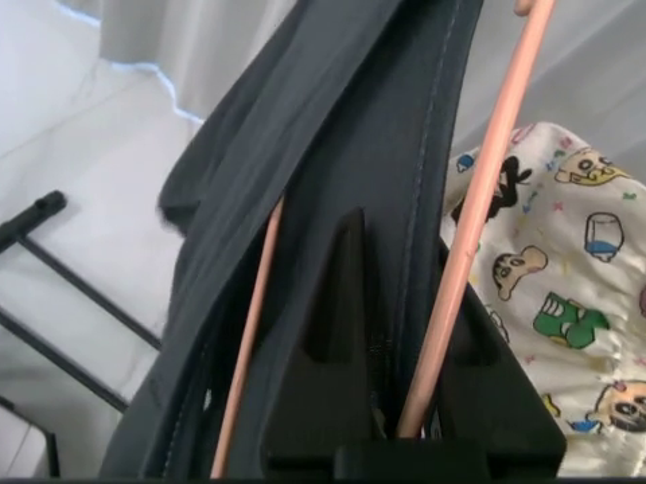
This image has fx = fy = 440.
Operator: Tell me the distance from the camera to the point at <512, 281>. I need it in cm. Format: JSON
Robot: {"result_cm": 32.7}
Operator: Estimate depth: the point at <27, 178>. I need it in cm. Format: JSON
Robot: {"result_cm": 106.3}
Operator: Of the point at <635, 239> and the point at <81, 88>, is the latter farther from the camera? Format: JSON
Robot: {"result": true}
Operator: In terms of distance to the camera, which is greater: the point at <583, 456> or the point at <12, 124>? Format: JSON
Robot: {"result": "point at <12, 124>"}
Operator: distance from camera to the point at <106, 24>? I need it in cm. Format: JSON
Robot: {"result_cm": 118.7}
